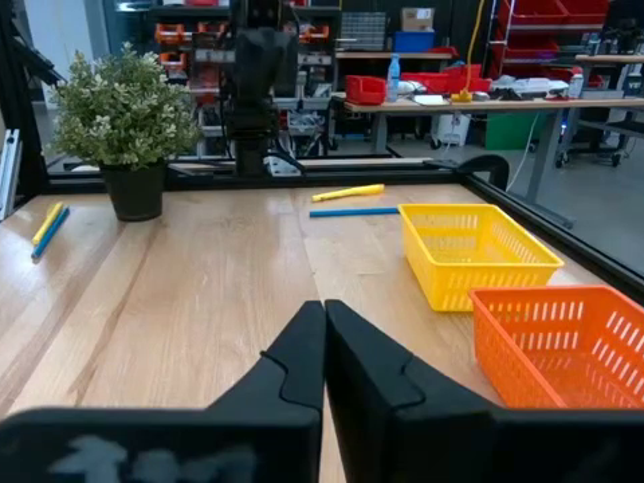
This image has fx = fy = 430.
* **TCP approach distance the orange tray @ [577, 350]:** 0.189 m.
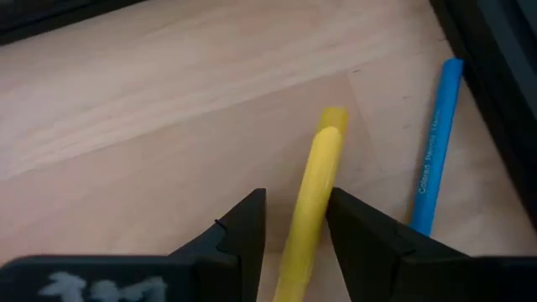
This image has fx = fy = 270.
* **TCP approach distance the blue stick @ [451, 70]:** 0.016 m.
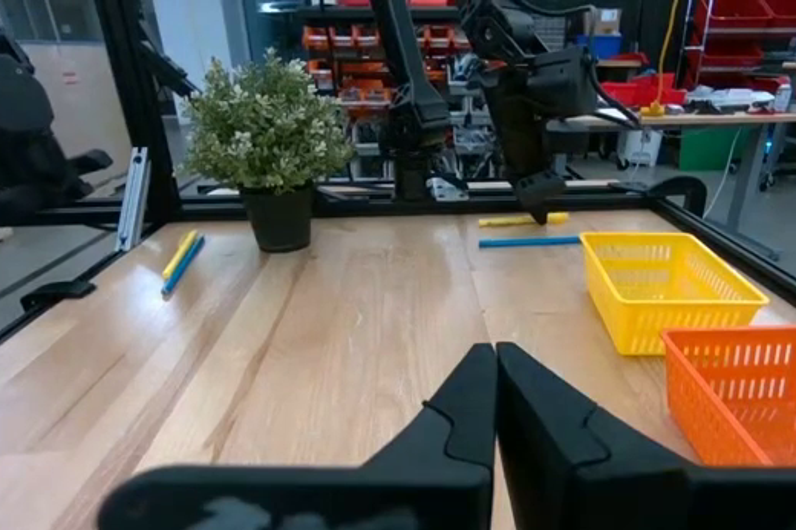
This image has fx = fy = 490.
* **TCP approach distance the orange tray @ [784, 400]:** 0.189 m.
